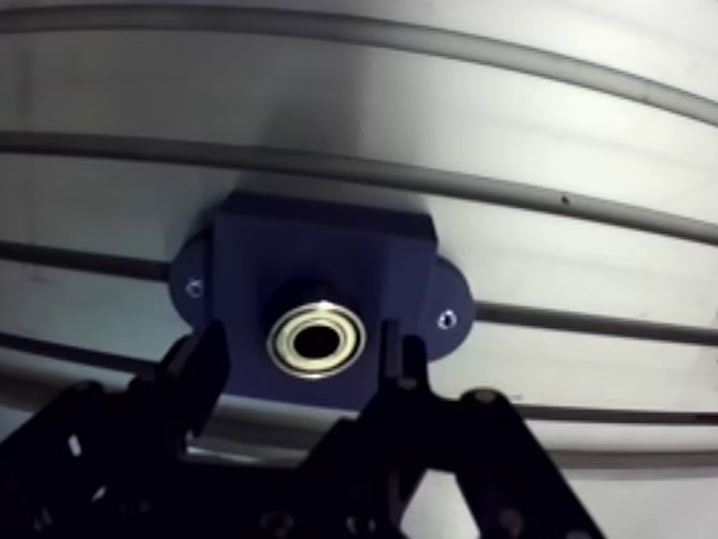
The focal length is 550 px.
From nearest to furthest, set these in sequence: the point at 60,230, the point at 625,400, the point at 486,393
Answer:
the point at 486,393, the point at 60,230, the point at 625,400

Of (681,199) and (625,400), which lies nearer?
(681,199)

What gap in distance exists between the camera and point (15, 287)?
21.9cm

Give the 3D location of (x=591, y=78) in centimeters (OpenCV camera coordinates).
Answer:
(8.4, -7.2, 18.1)

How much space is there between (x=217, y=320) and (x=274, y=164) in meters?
0.060

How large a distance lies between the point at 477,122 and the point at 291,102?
6.5 cm

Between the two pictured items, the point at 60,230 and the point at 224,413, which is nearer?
the point at 60,230

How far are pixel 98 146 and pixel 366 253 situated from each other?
11.6 cm

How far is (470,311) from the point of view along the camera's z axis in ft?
0.674

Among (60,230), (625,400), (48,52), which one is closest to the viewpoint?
(48,52)

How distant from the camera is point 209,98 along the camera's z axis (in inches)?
7.21

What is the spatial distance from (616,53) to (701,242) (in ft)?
0.297

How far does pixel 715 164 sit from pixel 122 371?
275 mm

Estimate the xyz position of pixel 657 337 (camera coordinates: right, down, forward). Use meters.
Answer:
(0.136, 0.031, 0.223)

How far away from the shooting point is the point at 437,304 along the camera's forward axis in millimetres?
205

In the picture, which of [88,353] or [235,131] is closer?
[235,131]

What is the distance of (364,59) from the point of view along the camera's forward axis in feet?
0.579

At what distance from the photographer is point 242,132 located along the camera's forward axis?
18.8 cm

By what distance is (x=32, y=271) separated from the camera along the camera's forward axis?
0.706ft

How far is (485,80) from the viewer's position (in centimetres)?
17.8

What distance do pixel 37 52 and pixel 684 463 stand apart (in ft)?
1.195

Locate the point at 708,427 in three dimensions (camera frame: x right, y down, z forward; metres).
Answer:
(0.189, 0.086, 0.245)

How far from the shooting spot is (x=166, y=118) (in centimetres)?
18.6
